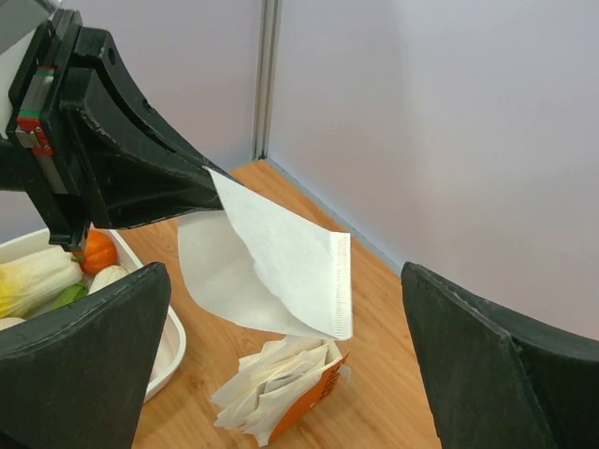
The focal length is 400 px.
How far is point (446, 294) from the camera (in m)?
0.105
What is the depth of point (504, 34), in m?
0.524
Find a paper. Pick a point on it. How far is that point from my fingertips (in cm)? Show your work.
Where the fingertips would meet: at (272, 270), depth: about 14.9 cm
Paper: at (264, 261), depth: about 20.0 cm
Forward = object depth - fingertip depth = 20.0 - 14.9 = 5.1 cm
Right of the fingertips: about -0.6 cm
Down from the fingertips: about 0.1 cm
Total distance = sqrt(forward^2 + right^2 + down^2) = sqrt(5.1^2 + (-0.6)^2 + 0.1^2) = 5.1 cm
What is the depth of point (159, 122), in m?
0.211
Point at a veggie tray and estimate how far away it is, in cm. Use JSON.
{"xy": [21, 280], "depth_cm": 60.7}
